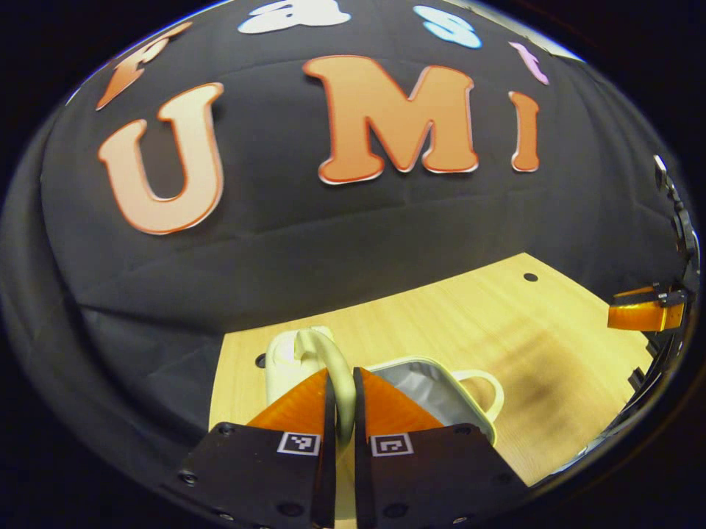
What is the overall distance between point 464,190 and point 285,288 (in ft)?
1.637

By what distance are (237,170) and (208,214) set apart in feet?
0.357

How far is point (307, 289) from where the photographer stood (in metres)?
0.551

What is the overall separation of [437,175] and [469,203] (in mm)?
133

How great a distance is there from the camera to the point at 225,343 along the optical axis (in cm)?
57.1

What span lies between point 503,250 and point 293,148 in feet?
2.346

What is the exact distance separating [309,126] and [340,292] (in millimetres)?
432

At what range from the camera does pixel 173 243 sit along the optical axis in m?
0.371

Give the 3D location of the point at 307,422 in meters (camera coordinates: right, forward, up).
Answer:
(-0.018, 0.075, -0.074)

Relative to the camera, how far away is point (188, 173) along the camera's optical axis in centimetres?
30.0

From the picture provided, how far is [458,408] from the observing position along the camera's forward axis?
0.997ft

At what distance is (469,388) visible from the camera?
0.375 meters

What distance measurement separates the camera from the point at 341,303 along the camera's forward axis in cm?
61.7

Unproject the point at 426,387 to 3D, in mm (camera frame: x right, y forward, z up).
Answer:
(146, 387, -272)

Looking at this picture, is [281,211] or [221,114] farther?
[281,211]

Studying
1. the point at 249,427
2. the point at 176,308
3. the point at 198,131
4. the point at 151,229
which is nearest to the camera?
the point at 249,427

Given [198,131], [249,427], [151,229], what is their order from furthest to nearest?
[151,229] > [198,131] > [249,427]

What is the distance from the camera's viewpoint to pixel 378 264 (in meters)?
0.561

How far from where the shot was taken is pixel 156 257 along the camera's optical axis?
1.223ft

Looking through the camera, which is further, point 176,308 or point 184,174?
point 176,308

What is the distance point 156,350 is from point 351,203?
727 mm

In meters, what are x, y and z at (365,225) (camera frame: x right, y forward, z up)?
(0.025, 0.480, 0.092)

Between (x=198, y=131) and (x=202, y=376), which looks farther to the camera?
(x=202, y=376)
